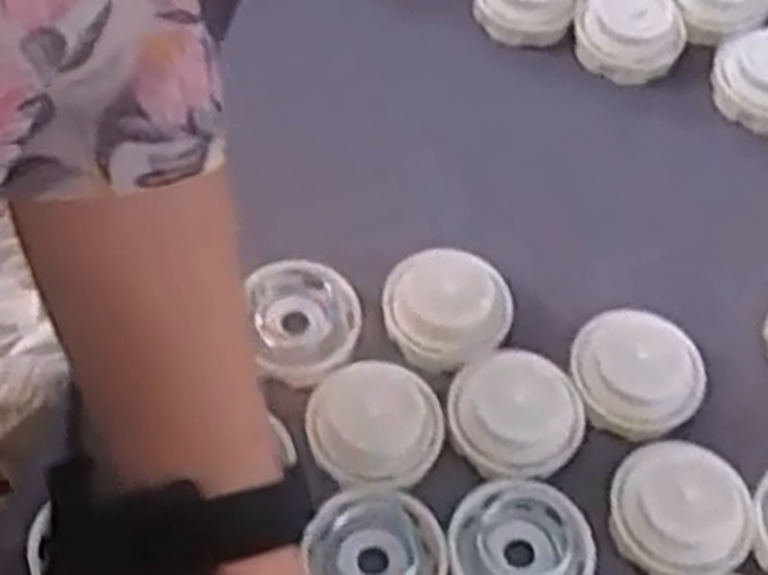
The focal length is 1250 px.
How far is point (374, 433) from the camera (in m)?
0.55
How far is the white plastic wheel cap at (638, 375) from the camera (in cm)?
58.1
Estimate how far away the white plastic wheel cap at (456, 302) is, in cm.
60.1
